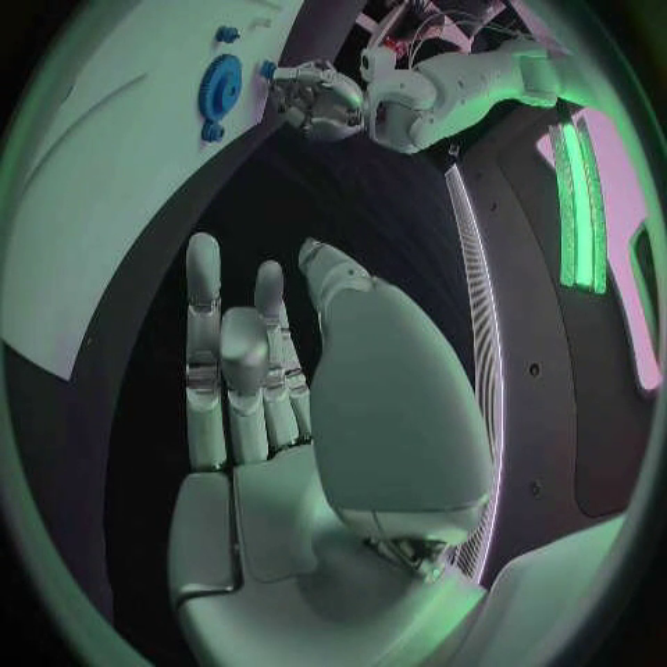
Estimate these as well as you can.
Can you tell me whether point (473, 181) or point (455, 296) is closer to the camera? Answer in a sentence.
It looks like point (455, 296) is nearer.
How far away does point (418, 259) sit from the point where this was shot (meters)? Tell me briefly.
Depth: 1.22 m.
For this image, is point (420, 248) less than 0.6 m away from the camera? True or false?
false
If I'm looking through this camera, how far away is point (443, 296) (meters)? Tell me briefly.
1.30 m.
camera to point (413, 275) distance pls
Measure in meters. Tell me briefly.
Close to 1.15 m.
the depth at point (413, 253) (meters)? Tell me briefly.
Looks like 1.20 m.
